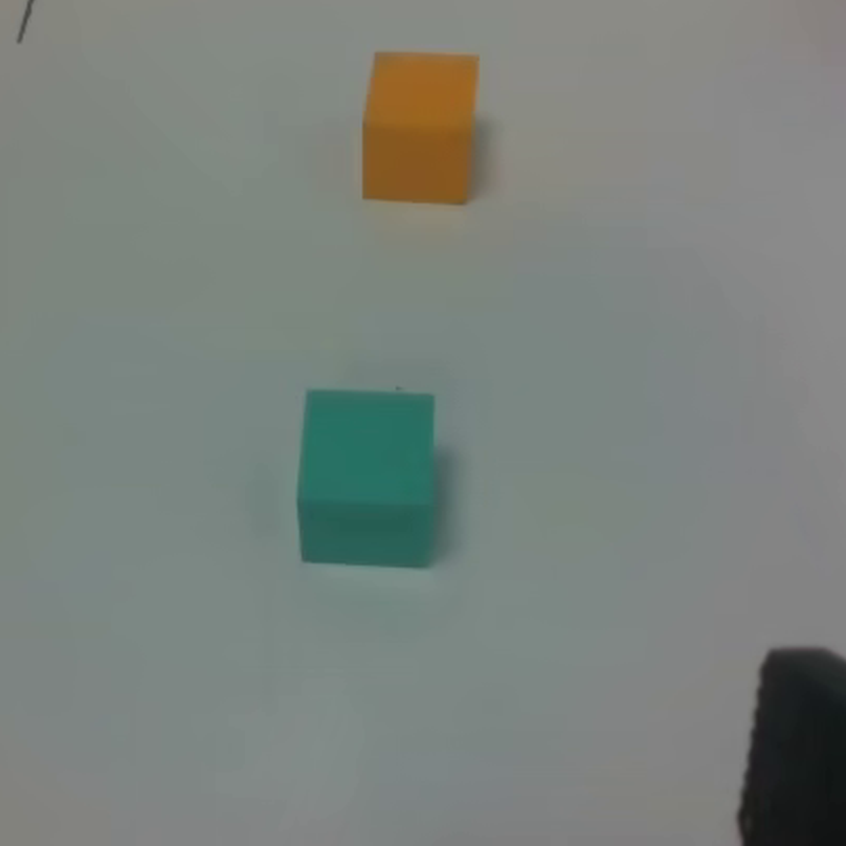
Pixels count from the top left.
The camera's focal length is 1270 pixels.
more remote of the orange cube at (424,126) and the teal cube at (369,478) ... The orange cube
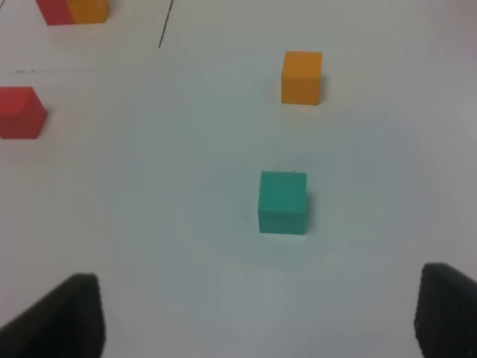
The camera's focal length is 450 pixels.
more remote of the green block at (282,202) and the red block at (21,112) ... The red block
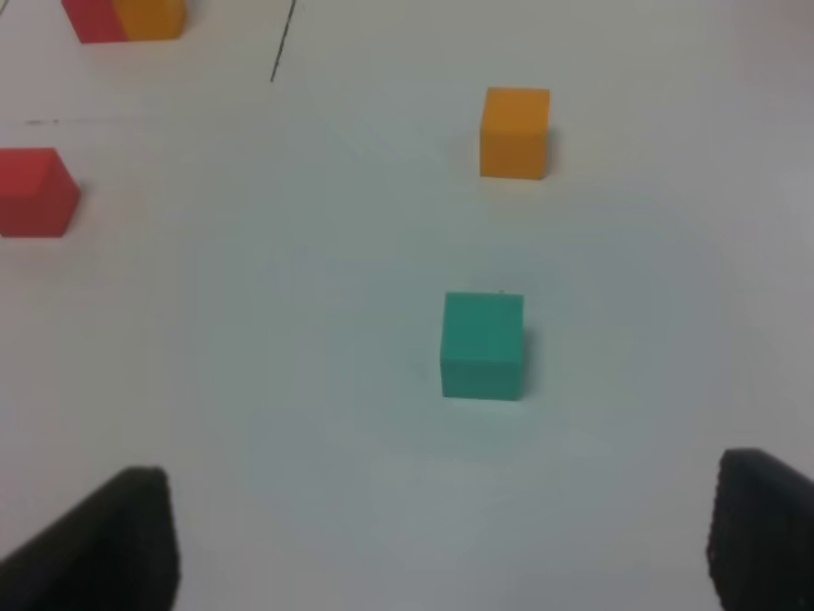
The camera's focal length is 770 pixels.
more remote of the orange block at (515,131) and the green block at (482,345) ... The orange block
